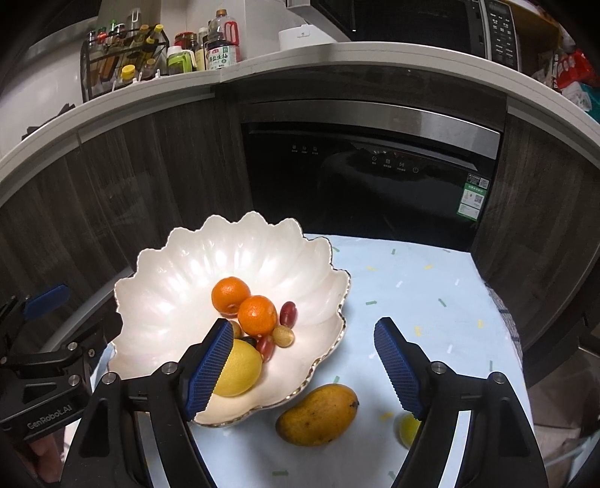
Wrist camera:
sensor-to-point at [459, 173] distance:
0.313 meters
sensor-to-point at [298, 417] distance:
0.162 meters
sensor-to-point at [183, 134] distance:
0.438 meters
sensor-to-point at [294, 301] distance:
0.283 meters
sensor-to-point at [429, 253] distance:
0.339 meters
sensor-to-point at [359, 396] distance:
0.195 meters
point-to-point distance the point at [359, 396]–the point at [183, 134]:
0.602 meters
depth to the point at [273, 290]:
0.302 meters
